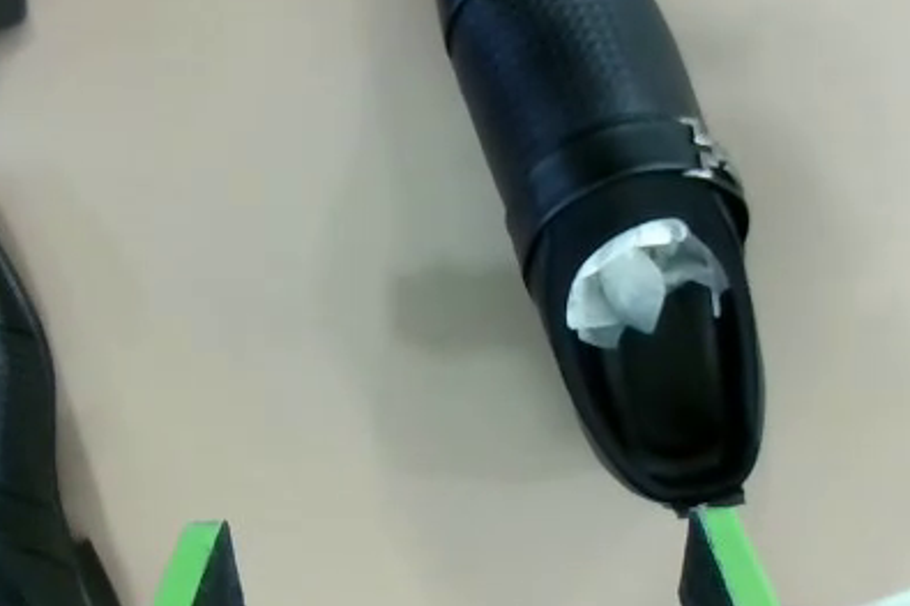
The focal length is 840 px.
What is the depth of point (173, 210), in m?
0.367
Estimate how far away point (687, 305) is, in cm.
29.8
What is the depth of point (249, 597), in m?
0.401
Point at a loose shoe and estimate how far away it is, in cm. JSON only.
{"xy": [600, 187], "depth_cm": 26.5}
